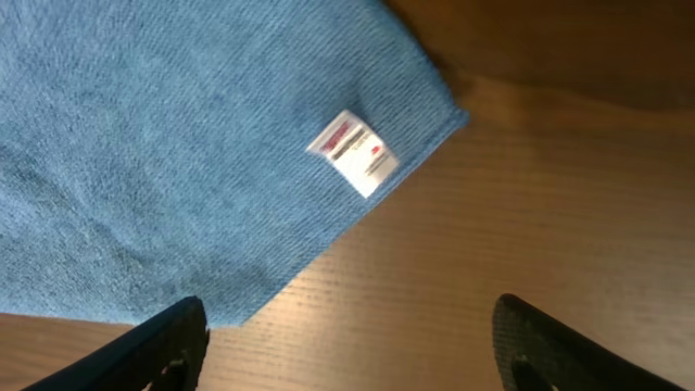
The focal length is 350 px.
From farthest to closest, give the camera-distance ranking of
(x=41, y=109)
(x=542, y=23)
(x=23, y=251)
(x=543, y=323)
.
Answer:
(x=23, y=251)
(x=41, y=109)
(x=542, y=23)
(x=543, y=323)

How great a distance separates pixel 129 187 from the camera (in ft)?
0.52

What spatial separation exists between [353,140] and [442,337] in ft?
0.36

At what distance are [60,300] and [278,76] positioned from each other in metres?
0.17

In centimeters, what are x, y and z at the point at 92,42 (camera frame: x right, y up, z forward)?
(-10.0, 6.0, 13.8)

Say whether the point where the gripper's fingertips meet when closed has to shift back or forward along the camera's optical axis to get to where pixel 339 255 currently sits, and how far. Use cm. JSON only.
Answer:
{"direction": "forward", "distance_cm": 6.9}

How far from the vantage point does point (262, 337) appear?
185 millimetres

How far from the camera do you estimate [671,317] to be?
0.528 feet

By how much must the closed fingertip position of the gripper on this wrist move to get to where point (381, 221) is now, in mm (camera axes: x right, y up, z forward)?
(17, 23, 61)

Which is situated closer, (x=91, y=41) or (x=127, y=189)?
(x=91, y=41)

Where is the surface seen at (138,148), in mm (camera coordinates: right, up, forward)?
(-90, 20, 153)

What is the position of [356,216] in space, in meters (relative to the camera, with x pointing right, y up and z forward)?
(0.006, -0.010, 0.156)

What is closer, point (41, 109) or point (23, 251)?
point (41, 109)

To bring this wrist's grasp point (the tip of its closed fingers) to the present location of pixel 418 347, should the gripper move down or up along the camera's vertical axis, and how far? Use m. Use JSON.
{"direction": "down", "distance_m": 0.043}

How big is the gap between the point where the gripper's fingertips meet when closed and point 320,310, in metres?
0.09

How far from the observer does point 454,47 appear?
129 millimetres

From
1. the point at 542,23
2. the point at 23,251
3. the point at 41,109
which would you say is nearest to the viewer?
the point at 542,23

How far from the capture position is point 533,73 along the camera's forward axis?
13.0 centimetres

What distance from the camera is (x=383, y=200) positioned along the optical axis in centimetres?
15.2

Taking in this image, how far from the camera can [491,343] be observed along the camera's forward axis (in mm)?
174

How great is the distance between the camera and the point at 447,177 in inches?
5.77

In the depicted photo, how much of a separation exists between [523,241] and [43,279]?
23.6cm

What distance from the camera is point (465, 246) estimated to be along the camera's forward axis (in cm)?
15.7

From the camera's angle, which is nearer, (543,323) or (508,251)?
(543,323)

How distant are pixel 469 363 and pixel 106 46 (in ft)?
0.72

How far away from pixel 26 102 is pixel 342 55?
0.448 ft

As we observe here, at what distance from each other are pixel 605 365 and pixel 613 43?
11.8cm
